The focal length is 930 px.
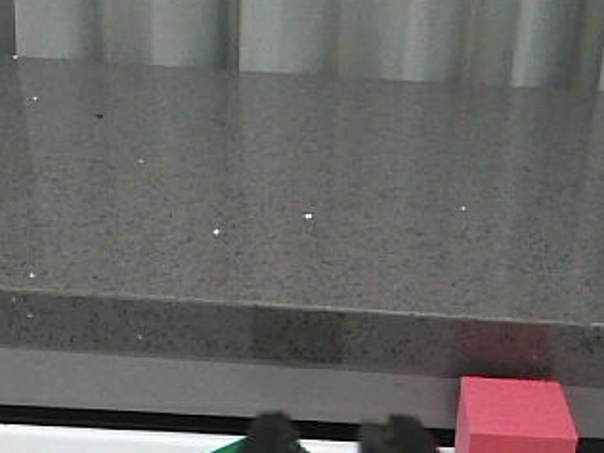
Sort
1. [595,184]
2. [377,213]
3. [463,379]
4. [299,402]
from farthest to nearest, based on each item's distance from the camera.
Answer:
[595,184], [377,213], [299,402], [463,379]

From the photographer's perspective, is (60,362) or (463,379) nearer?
(463,379)

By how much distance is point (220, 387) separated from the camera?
0.595 metres

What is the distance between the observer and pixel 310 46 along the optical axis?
1166mm

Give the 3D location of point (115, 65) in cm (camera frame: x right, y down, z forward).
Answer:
(-22.1, -19.1, 114.3)

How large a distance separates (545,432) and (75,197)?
40.0 centimetres

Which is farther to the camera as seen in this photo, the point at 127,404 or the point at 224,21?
the point at 224,21

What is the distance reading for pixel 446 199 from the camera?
29.63 inches

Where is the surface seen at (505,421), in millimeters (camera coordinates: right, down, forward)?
(113, 109, 514)

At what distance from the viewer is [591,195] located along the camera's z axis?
0.772 m

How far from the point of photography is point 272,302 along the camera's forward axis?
57.2 cm

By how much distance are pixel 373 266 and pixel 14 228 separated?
0.252 meters

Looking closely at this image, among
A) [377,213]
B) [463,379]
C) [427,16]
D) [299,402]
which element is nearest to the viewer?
[463,379]

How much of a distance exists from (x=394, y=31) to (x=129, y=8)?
0.322 m

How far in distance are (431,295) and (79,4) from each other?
2.393ft

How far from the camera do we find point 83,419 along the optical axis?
61.4cm

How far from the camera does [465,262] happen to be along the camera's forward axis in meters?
0.636

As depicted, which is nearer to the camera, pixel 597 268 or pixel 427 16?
pixel 597 268

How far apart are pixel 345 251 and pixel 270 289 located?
0.081 meters

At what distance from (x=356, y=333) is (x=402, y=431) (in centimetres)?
46.0

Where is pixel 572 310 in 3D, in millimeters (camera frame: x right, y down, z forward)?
(168, 52, 573)

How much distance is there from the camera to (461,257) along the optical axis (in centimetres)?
64.3

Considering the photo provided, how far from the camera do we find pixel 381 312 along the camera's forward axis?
0.565 m
